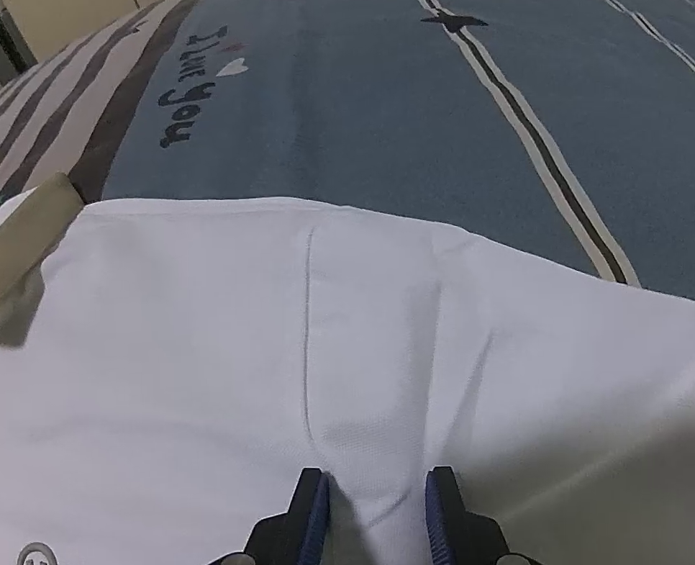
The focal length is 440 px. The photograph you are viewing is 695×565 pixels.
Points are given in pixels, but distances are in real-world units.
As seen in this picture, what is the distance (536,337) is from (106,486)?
0.14 metres

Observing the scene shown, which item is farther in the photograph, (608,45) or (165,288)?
(608,45)

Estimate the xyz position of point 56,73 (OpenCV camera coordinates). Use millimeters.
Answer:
(-414, -323, 488)

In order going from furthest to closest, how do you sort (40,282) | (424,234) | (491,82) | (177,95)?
1. (177,95)
2. (491,82)
3. (40,282)
4. (424,234)

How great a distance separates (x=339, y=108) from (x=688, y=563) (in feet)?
0.79

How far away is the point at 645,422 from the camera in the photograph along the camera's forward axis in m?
0.10

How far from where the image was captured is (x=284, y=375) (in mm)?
132

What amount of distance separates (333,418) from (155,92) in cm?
29.8

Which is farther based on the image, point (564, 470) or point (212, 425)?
point (212, 425)

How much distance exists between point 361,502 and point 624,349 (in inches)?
3.52

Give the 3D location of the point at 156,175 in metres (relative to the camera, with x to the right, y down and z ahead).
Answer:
(-0.103, -0.062, 0.223)

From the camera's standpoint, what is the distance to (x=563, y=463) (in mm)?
102

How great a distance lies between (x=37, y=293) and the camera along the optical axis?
0.18 metres

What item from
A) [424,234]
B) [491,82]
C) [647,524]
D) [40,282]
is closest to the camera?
[647,524]

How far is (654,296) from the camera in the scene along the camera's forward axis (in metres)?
0.12

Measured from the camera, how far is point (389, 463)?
4.39 inches

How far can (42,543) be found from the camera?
0.11 m

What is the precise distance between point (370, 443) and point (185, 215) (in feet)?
0.44

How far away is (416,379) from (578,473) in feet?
0.17

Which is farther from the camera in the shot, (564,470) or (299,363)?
(299,363)

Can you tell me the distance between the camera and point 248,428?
0.409ft

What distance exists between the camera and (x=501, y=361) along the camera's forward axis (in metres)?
0.12

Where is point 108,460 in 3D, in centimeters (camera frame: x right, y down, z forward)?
(-8.1, 5.5, 12.5)
